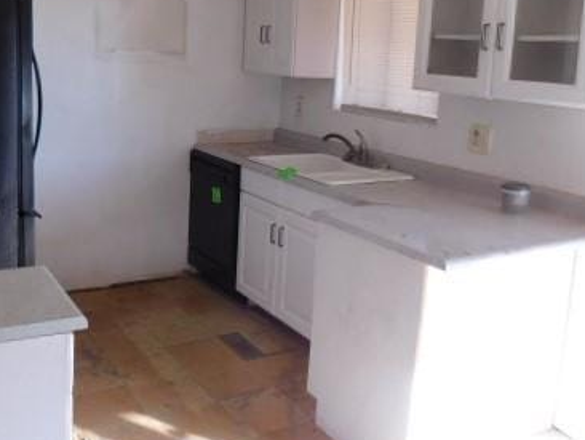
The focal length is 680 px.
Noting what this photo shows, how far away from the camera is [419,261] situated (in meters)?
2.06

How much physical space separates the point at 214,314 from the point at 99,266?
772mm

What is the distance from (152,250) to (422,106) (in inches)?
70.8

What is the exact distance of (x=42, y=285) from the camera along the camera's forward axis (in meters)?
1.43

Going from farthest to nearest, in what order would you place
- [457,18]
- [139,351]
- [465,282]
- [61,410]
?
[139,351]
[457,18]
[465,282]
[61,410]

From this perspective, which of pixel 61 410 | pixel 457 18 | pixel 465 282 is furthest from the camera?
pixel 457 18

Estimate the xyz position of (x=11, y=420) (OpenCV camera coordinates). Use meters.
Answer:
(-0.51, 0.36, 1.23)

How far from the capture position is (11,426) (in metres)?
1.23

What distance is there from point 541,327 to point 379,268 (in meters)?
0.69

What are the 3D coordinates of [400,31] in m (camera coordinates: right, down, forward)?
(0.54, -0.95, 3.38)

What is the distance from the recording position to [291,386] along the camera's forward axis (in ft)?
9.62

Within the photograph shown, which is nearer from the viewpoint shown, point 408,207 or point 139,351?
point 408,207

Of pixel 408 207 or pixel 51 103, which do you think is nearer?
pixel 408 207

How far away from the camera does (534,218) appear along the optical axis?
252 centimetres

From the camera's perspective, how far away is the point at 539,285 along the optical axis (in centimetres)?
246

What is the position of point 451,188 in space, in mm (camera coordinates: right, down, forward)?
(691, -144, 3013)

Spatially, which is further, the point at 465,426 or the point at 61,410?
the point at 465,426

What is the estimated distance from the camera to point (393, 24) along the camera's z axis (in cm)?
342

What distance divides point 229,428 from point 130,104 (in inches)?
76.9

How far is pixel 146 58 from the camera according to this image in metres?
3.75

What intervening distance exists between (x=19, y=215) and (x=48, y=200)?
87 centimetres

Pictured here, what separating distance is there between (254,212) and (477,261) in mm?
1637

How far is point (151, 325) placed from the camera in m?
3.44
